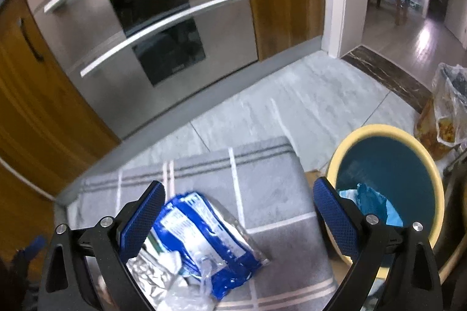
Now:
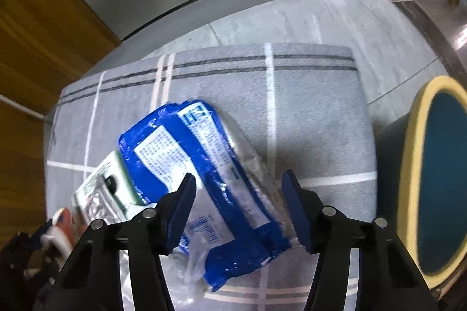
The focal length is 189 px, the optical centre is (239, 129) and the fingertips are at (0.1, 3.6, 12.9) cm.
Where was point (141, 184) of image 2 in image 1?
[166, 242]
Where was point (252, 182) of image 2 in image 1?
[231, 232]
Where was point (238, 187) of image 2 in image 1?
[224, 235]
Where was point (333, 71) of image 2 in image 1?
[273, 157]
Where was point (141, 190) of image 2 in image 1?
[166, 246]
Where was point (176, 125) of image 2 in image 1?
[184, 206]
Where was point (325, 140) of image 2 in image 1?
[273, 201]
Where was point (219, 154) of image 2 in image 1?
[210, 219]
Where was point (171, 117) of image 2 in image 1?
[181, 202]
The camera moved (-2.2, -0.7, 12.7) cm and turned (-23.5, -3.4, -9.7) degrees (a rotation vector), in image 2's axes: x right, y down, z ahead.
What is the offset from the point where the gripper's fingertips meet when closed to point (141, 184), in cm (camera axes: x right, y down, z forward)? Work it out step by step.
Same point in image 1: (166, 242)
Lens distortion: too large to triangulate
Depth: about 14.8 cm
Right of the camera: about -8.9 cm
Down from the camera: about 5.0 cm
From the fingertips = (right, down, depth) - fingertips = (-8.9, 5.0, 14.8) - (0.1, 3.6, 12.9) = (-9.0, 1.4, 1.9) cm
Between the fingers? no
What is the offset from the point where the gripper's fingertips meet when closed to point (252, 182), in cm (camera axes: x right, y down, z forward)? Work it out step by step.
Same point in image 1: (231, 232)
Lens distortion: too large to triangulate
Depth: about 13.7 cm
Right of the camera: about 1.0 cm
Down from the camera: about 4.0 cm
From the fingertips = (right, down, depth) - fingertips = (1.0, 4.0, 13.7) - (0.1, 3.6, 12.9) = (0.9, 0.4, 0.8) cm
Between the fingers? maybe
